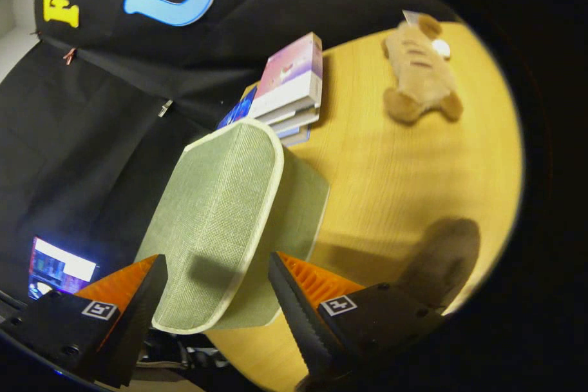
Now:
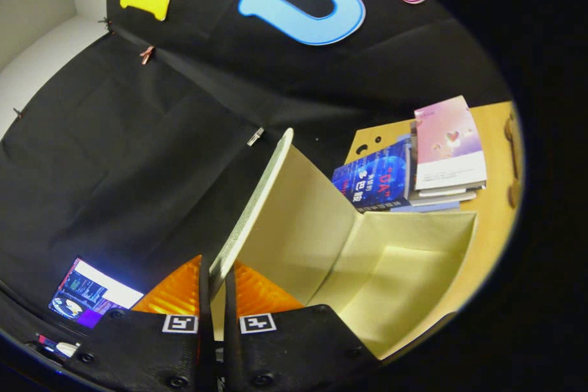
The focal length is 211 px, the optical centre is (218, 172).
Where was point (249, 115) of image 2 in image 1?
[159, 91]
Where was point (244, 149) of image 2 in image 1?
[156, 121]
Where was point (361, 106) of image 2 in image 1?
[249, 66]
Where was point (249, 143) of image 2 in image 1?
[160, 115]
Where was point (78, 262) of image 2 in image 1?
[36, 240]
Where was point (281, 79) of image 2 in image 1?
[172, 57]
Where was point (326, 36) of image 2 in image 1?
[189, 16]
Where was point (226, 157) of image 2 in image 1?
[139, 131]
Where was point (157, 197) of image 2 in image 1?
[88, 174]
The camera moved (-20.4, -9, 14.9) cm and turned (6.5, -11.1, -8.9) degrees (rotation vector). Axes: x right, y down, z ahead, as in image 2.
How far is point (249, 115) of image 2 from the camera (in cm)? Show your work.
Match in image 1: (159, 91)
Lens distortion: too large to triangulate
Estimated depth ≈ 100.6 cm
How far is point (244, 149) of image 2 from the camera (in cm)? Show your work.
Match in image 1: (156, 121)
Lens distortion: too large to triangulate
Estimated depth ≈ 97.9 cm
